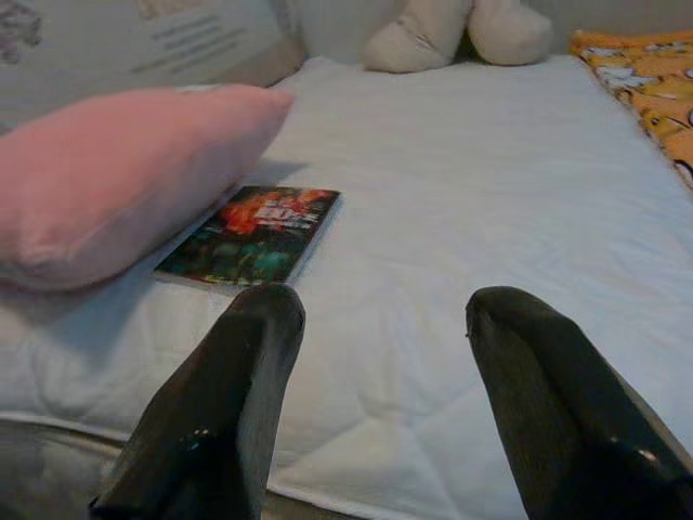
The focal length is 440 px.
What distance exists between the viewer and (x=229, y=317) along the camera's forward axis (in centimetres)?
8.0

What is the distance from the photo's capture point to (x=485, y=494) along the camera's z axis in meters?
0.275

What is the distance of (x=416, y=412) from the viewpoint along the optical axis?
1.001ft

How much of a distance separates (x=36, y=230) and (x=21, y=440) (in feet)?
0.725

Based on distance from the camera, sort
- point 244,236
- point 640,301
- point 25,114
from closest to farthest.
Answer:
1. point 640,301
2. point 244,236
3. point 25,114

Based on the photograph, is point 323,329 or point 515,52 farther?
point 515,52

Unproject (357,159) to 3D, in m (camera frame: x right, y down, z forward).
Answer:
(0.011, -0.149, 0.649)

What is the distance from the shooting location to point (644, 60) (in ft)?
3.166

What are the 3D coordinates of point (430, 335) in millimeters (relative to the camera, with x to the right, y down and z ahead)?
(63, 58, 346)

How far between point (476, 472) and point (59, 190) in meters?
0.385

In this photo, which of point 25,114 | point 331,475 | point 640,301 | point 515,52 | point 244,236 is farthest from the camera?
point 515,52

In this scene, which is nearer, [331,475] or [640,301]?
[331,475]

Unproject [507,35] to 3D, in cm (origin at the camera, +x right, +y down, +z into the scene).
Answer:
(37.1, -53.4, 103.0)

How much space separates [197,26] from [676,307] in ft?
3.076

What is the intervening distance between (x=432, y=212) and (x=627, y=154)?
312mm

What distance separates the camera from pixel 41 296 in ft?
1.425

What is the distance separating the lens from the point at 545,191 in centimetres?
53.0

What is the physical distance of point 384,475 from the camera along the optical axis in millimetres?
291

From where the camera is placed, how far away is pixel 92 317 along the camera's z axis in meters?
0.417

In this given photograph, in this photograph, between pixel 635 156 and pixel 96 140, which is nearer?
pixel 96 140

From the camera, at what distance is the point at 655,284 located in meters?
0.374

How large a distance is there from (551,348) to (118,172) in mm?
417

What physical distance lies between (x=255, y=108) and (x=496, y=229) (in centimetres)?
32.4
